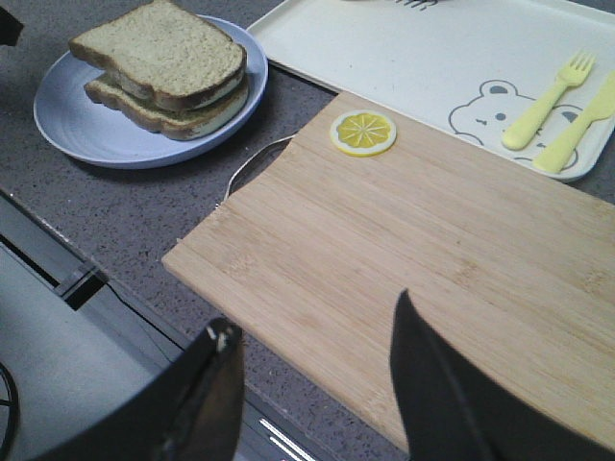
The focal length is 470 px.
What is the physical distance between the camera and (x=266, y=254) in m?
0.351

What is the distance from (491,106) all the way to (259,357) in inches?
12.53

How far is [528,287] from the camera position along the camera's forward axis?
323 mm

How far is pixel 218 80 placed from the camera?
427mm

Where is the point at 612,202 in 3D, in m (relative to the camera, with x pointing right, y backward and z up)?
(0.247, -0.382, 0.014)

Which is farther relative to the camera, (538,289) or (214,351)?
(538,289)

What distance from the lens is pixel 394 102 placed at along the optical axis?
46.5 centimetres

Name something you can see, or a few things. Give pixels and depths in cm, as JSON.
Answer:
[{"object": "cutting board", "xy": [413, 231], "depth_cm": 35.5}]

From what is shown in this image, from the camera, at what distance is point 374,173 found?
39.3 cm

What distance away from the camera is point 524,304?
0.315 metres

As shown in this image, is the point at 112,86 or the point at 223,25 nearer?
the point at 112,86

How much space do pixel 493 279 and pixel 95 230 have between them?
1.026 feet

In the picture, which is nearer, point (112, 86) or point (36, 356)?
point (112, 86)

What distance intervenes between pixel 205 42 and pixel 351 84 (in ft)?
0.490

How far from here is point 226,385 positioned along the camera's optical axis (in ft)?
0.321

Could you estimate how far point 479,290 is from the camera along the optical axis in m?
0.324

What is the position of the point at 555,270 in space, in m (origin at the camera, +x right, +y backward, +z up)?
(0.174, -0.329, -0.035)

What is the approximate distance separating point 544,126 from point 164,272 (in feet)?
1.162
